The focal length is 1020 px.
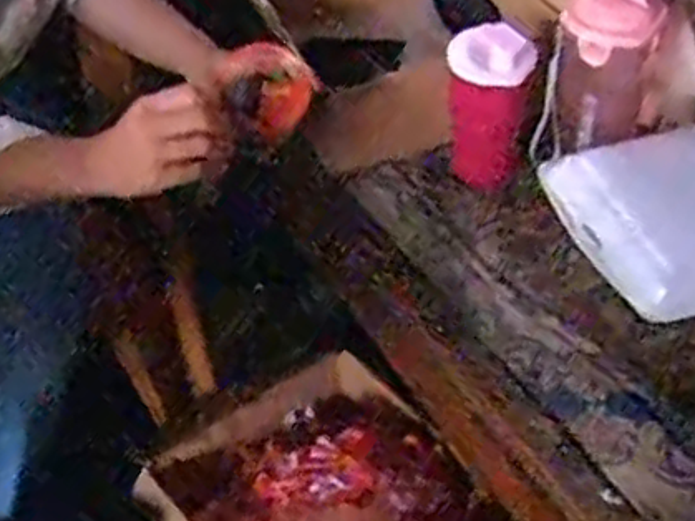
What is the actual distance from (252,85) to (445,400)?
31.6cm

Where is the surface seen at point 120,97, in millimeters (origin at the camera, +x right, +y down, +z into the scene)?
(-207, -149, 930)

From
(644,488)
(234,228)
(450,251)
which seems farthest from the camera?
(234,228)

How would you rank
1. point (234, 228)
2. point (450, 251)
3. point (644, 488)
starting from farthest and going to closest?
1. point (234, 228)
2. point (450, 251)
3. point (644, 488)

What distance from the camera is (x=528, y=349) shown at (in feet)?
2.74

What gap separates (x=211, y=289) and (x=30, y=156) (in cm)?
28.9

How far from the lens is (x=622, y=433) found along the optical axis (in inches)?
29.73

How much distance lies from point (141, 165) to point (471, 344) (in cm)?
31.8

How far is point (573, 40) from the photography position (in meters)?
0.84

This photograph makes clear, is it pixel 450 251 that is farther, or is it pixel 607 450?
pixel 450 251

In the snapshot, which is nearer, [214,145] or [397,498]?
[214,145]

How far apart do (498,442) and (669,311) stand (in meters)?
0.18

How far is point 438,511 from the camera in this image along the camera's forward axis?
2.986 ft

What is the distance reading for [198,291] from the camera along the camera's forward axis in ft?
3.40

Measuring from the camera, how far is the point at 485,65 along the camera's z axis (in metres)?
0.86

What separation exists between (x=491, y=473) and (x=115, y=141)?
0.40 m

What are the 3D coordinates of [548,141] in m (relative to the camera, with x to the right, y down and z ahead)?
(0.182, -0.107, 0.923)

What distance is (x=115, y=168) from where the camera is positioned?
0.75 m

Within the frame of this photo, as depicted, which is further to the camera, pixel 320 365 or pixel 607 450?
pixel 320 365

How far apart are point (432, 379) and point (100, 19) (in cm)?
44.6

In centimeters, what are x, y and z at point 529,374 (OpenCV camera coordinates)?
(14.9, 9.3, 83.1)

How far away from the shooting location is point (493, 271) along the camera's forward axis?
2.830 feet

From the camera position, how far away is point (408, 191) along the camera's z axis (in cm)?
91.3
